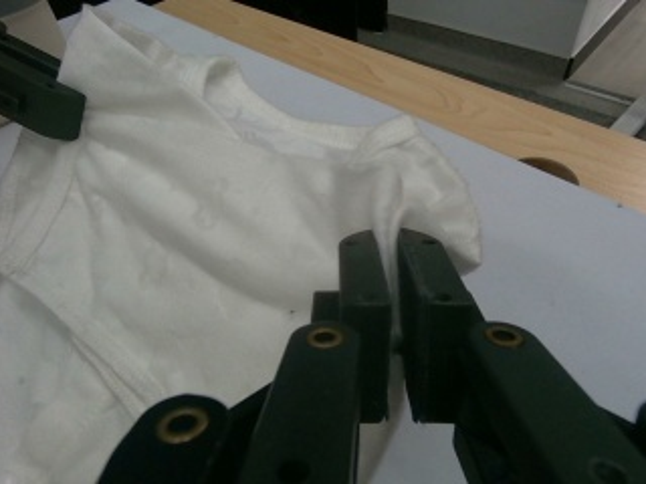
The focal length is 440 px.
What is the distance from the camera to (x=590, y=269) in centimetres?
22.1

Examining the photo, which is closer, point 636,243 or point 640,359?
point 640,359

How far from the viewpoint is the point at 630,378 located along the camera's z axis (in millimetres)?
182

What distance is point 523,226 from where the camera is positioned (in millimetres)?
245

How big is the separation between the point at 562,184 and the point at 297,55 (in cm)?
30.6

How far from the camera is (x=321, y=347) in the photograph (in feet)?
0.223

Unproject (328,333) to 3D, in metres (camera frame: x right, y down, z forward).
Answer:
(0.001, 0.015, 0.072)

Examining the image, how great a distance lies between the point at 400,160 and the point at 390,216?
20 millimetres

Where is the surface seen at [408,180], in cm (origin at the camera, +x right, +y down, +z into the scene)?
(2.3, -1.6, 11.5)

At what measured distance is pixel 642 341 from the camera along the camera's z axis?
0.192 metres

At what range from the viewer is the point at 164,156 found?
181 millimetres

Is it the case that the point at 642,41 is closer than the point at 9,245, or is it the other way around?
the point at 9,245

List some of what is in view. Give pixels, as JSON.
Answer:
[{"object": "bodysuit", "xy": [170, 230]}]

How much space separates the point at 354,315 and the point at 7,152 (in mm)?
382

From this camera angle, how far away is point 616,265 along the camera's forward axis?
0.724ft

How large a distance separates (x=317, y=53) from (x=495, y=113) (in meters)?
0.201

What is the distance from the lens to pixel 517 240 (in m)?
0.239

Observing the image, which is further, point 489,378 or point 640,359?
point 640,359
